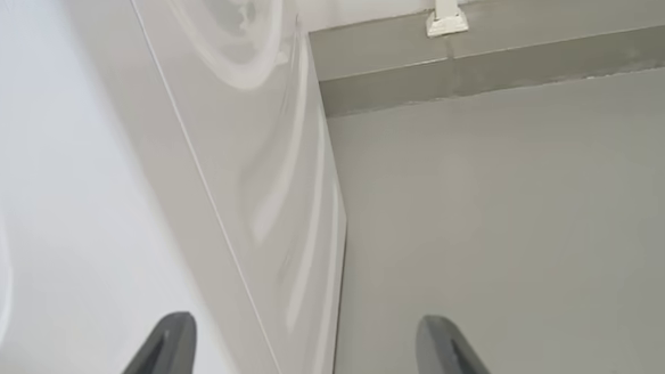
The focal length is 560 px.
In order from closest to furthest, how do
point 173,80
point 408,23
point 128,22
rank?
1. point 128,22
2. point 173,80
3. point 408,23

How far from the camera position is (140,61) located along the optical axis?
207 millimetres

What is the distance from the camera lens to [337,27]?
2.979 feet

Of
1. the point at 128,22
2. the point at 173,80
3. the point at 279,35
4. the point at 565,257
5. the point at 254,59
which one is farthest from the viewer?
the point at 565,257

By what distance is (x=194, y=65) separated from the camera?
9.93 inches

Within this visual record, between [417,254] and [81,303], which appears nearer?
[81,303]

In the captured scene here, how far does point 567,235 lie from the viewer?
1.864 ft

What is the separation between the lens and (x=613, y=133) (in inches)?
26.53

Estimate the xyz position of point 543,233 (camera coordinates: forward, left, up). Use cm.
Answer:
(57.7, -21.1, -4.7)

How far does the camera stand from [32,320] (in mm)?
259

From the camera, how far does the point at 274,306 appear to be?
338mm

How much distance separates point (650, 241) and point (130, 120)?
19.95 inches

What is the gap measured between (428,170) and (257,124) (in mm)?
393

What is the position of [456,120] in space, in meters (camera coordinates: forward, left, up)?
(0.771, -0.164, 0.087)

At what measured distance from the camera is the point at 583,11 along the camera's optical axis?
805mm

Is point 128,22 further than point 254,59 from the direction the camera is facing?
No

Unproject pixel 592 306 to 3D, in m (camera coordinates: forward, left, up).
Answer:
(0.497, -0.226, -0.104)

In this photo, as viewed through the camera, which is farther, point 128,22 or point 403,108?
point 403,108

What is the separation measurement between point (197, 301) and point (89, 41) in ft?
0.381

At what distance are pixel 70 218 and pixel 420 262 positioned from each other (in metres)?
0.416

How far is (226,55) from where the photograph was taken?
11.69 inches

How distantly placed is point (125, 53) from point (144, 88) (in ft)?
0.047

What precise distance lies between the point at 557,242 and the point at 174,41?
1.478 ft
